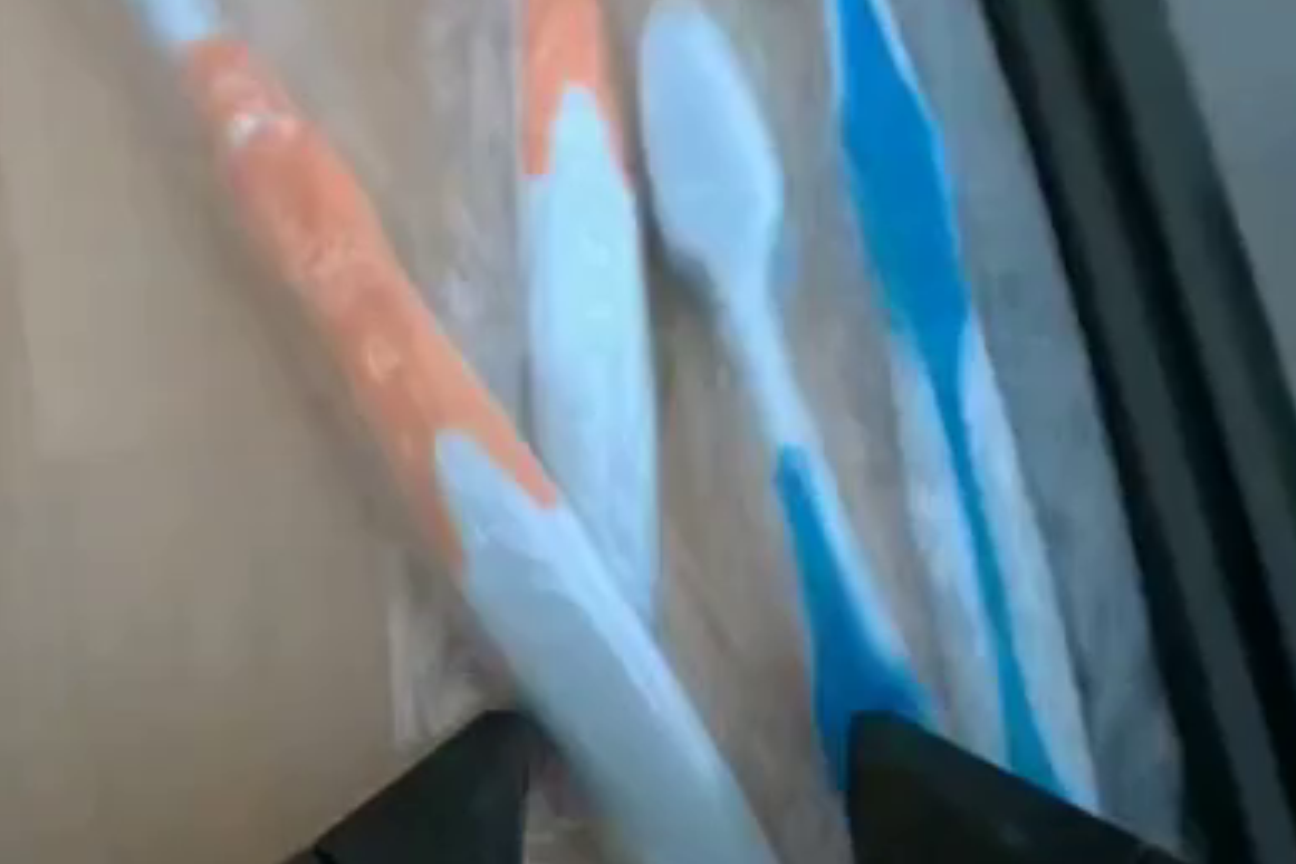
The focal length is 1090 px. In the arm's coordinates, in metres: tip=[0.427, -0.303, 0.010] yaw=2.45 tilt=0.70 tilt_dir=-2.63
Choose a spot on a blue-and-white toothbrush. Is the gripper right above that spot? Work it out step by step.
Blue-and-white toothbrush: pixel (976, 524)
Where the gripper would land: (680, 748)
Gap right in the image ≈ 0.030 m
Gap up in the image ≈ 0.023 m
Image right, in the arm's axes = (cos(yaw), sin(yaw)) = (cos(2.45), sin(2.45)) = (-0.770, 0.638)
Image up, in the arm's axes = (-sin(yaw), cos(yaw)) = (-0.638, -0.770)
Move = gap right · image right + gap up · image up = 0.030 · (-0.770, 0.638) + 0.023 · (-0.638, -0.770) = (-0.038, 0.001) m
Goal = tip + move = (0.427, -0.303) + (-0.038, 0.001) = (0.389, -0.302) m
Distance to move = √((-0.038)² + 0.001²) = 0.038 m
Lined up (within 0.02 m)? 0.038 ≥ 0.02, so no
